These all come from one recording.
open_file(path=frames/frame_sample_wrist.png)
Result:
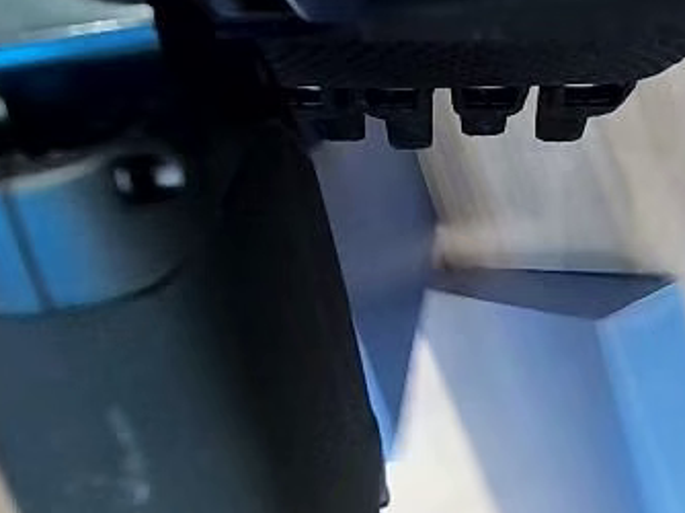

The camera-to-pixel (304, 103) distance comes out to 9.6 centimeters.
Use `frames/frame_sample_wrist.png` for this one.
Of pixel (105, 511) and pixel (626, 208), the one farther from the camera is pixel (626, 208).
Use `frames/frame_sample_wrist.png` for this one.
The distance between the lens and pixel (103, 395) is 5.2 centimeters.
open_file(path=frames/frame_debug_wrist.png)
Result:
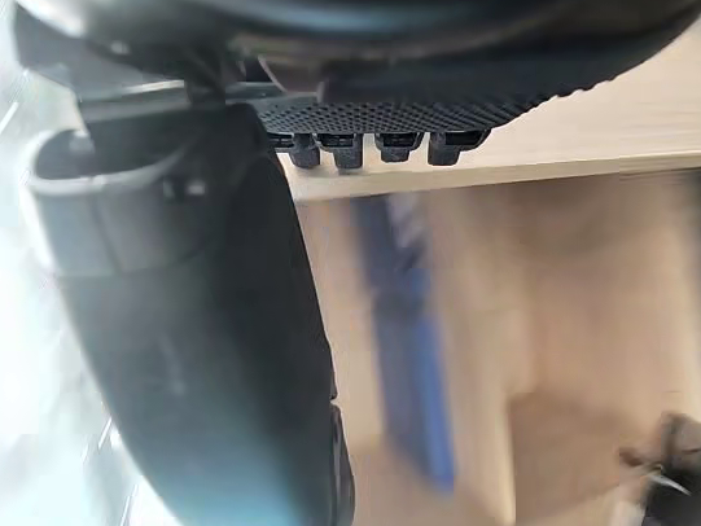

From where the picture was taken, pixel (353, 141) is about 11.3 centimeters away.
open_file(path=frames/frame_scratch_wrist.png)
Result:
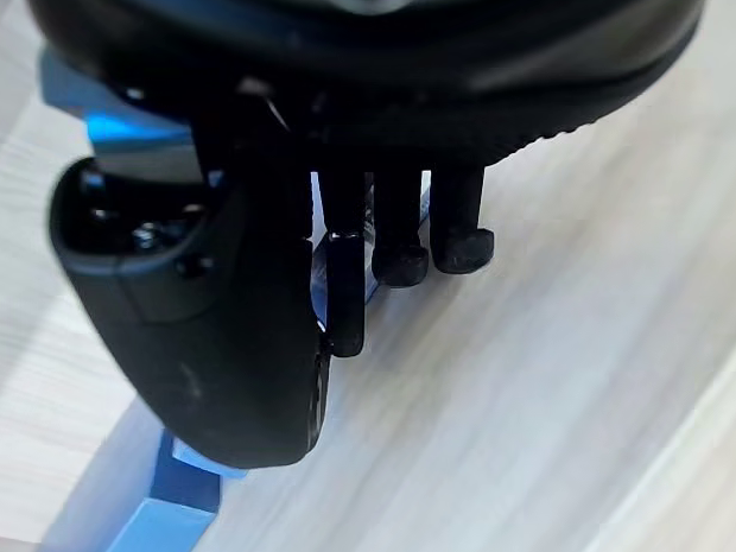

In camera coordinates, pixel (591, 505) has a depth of 9.3 centimeters.
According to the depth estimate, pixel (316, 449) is 14.0 centimeters from the camera.
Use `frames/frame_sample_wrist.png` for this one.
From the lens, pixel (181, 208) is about 4.8 centimeters away.
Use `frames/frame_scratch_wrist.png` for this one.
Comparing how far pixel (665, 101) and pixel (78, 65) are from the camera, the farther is pixel (665, 101).
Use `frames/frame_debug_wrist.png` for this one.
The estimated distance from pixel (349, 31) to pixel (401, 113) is 2.8 centimeters.
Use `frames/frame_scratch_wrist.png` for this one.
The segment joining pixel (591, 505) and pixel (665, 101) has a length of 11.2 centimeters.
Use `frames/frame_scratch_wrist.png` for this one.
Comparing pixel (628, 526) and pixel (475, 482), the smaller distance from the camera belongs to pixel (628, 526).
